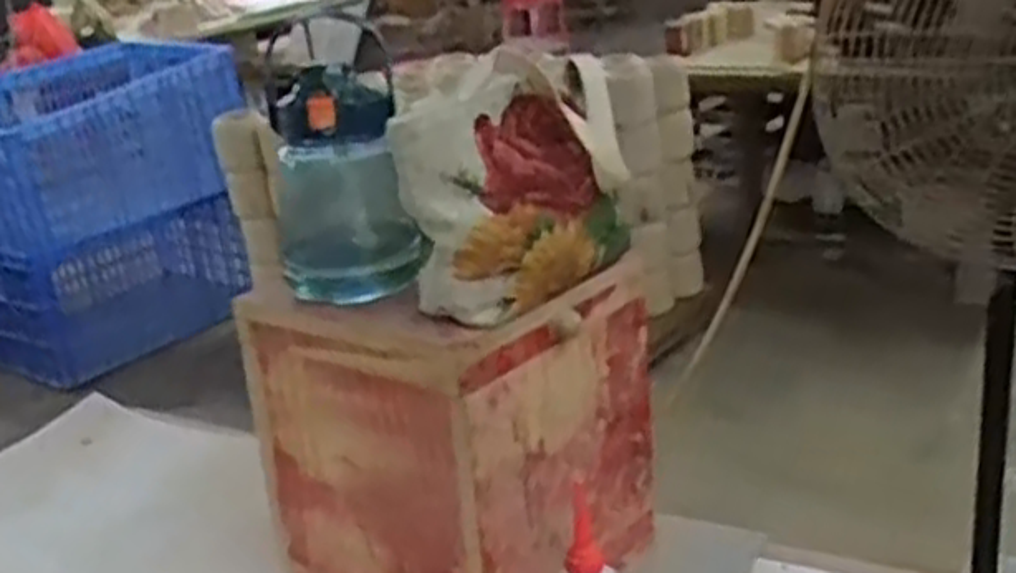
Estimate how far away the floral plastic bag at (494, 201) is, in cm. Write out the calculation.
Opposite edges: (500, 46), (500, 324)
Real span ≈ 21.0 cm
Span in the image = 324 - 46 = 278 px
Focal length ≈ 1070 px
Depth = focal length × real span / span in the image = 1070 × 21.0 / 278 = 80.8 cm
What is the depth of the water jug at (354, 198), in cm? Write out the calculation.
Opposite edges: (305, 68), (367, 302)
Real span ≈ 19.1 cm
Span in the image = √((367 - 305)² + (302 - 68)²) = 242 px
Depth = focal length × real span / span in the image = 1070 × 19.1 / 242 = 84.5 cm
